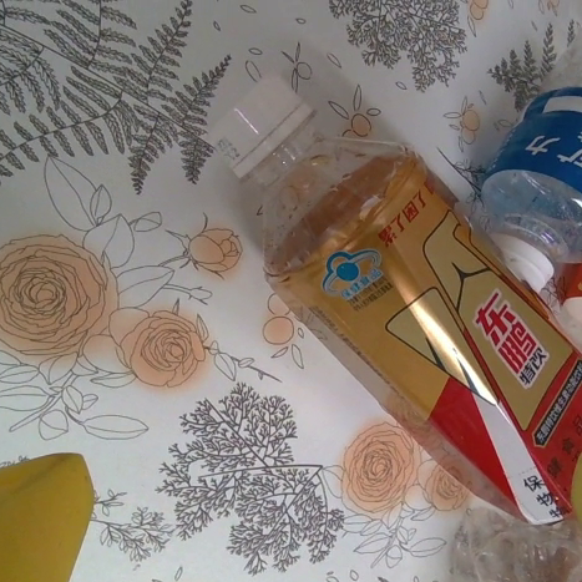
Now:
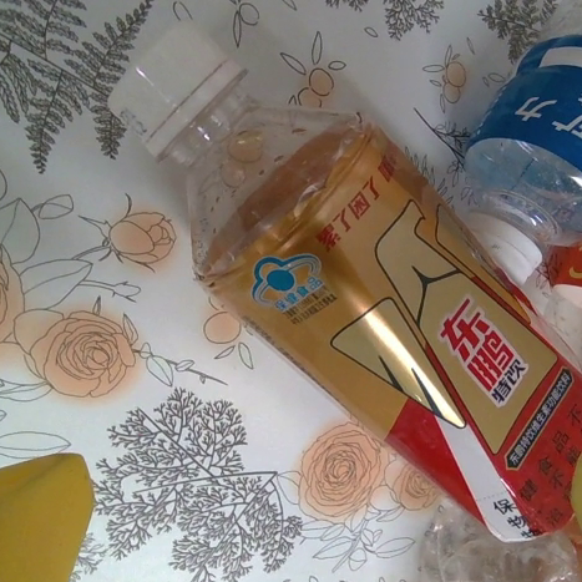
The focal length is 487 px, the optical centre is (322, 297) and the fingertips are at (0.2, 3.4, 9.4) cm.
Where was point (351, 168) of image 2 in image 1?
[403, 183]
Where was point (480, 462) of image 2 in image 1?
[511, 438]
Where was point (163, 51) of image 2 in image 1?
[257, 95]
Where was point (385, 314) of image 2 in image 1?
[431, 301]
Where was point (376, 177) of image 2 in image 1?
[423, 190]
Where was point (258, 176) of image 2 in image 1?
[329, 189]
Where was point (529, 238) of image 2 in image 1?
[542, 253]
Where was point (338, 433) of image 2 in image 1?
[376, 431]
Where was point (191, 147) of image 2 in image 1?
[271, 170]
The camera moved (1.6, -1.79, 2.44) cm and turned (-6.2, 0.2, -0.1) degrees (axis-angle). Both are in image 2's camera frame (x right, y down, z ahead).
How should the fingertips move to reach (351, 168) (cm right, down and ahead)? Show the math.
Match in image 1: (403, 183)
Lens distortion: small
Without the rotation = (403, 183) rotated by (6.2, -0.2, 0.1) degrees = (404, 126)
Disparity in x = 404 - 351 = 53 px
Pixels from centre = 404 - 322 = 82 px
Depth = (focal length * move right - pixels from centre * move ahead) / disparity = (487 * 1.6 - 82 * 2.44) / 53 = (779.2 - 200.08) / 53 = 579.12 / 53 = 10.9 cm
Right of the camera = (x - centre x) * depth / focal length = (351 - 322) * 10.9 / 487 = 0.6 cm
Down from the camera = (y - centre y) * depth / focal length = (168 - 297) * 10.9 / 487 = -2.9 cm
From the fingertips = (right, down, depth) - fingertips = (0.6, -2.9, 10.9) - (0.2, 3.4, 9.4) = (0.4, -6.3, 1.5) cm
Is that point where the fingertips would close? no
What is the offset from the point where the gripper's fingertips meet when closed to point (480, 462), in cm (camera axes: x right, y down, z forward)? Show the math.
Match in image 1: (511, 438)
Lens distortion: small
Without the rotation = (511, 438) rotated by (6.2, -0.2, 0.1) degrees = (504, 383)
Disparity in y = 383 - 462 = -79 px
Pixels from centre = 383 - 297 = 86 px
Depth = (focal length * move down - pixels from centre * move ahead) / disparity = (487 * (-1.79) - 86 * 2.44) / (-79) = (-871.73 - 209.84) / (-79) = -1081.57 / (-79) = 13.7 cm
Right of the camera = (x - centre x) * depth / focal length = (480 - 322) * 13.7 / 487 = 4.4 cm
Down from the camera = (y - centre y) * depth / focal length = (462 - 297) * 13.7 / 487 = 4.6 cm
From the fingertips = (right, down, depth) - fingertips = (4.4, 4.6, 13.7) - (0.2, 3.4, 9.4) = (4.2, 1.2, 4.3) cm
Is that point where the fingertips would close? no
